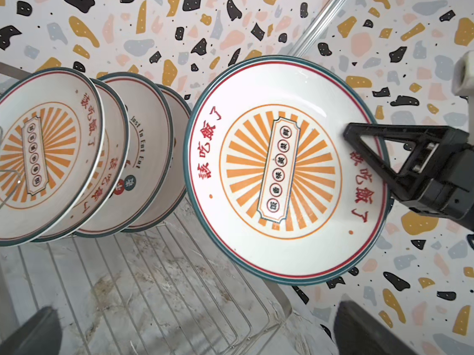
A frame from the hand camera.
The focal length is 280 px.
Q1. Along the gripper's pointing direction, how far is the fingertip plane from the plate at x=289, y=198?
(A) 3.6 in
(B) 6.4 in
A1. B

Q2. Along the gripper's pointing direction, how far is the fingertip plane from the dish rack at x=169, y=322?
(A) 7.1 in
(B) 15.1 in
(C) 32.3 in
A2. A

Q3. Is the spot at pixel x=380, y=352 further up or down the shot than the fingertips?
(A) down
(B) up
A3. A

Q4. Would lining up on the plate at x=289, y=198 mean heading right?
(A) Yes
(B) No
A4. A

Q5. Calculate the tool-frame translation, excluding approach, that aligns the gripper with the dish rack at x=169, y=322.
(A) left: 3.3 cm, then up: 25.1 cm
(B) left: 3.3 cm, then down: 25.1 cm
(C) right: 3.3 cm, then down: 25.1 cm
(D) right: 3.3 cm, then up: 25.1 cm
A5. B

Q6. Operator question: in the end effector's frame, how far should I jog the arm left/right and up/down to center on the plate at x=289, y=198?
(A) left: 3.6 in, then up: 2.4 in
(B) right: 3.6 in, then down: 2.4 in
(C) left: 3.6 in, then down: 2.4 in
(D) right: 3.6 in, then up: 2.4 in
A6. B

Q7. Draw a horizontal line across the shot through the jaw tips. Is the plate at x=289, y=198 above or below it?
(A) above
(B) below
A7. A

